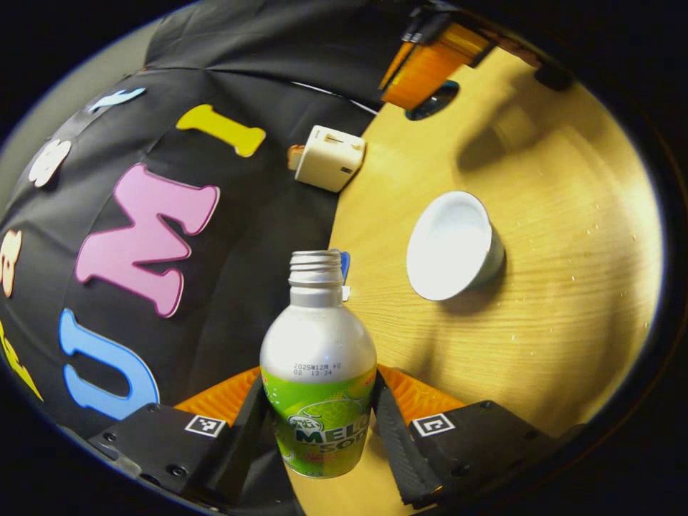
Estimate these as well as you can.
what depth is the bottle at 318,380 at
0.079 meters
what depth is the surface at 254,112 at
0.523 meters
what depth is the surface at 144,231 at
0.356 meters
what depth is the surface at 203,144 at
0.472 meters
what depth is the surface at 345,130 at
0.590 meters
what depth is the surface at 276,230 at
0.542 meters
